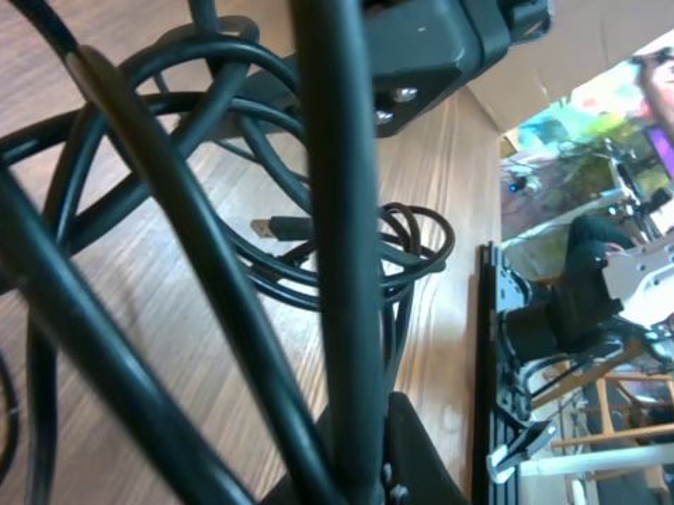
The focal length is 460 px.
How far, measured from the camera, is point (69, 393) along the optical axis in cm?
22.7

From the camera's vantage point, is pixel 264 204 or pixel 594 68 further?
pixel 594 68

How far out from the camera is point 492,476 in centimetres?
40.8

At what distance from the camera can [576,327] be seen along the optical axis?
1.445 ft

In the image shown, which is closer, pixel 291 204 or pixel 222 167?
pixel 222 167

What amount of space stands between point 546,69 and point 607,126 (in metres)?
1.745

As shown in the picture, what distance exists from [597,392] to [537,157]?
1421 millimetres

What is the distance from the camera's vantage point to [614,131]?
217.7cm

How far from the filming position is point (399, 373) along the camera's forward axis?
15.85 inches

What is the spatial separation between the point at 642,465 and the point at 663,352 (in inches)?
14.77

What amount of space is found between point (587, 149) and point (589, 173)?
12.4 cm

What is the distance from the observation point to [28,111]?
26.5cm

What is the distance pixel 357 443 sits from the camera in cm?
6.7

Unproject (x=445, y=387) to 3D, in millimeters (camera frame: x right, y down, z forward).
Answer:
(108, 134, 442)

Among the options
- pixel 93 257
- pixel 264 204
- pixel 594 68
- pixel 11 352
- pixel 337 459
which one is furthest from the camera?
pixel 594 68

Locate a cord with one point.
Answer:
[343,211]

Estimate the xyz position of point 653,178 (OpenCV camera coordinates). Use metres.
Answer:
(1.534, -0.358, 2.076)

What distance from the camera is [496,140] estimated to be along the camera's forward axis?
85.0 centimetres
